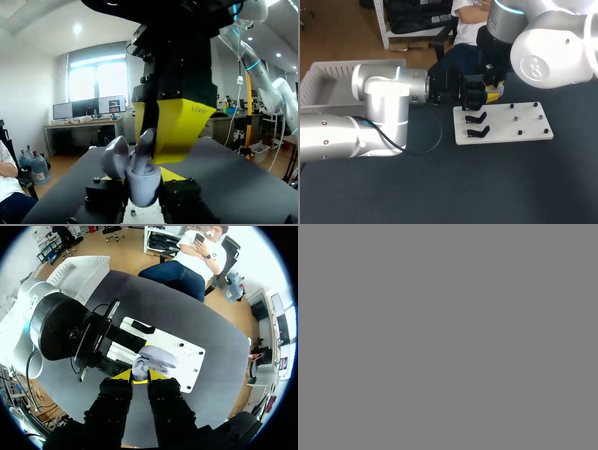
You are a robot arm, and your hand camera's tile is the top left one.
What is the depth value of the surface at 39,106? Give it in metres.
Answer:
1.93
The earbud located at 146,144 is less than 0.1 meters from camera, true? Yes or no?
Answer:
yes
Say the depth of the surface at 231,101. Give it in metres.
Answer:
2.26
Is the surface at 126,128 set back farther from the camera than the surface at 235,138? Yes or no?
Answer:
yes
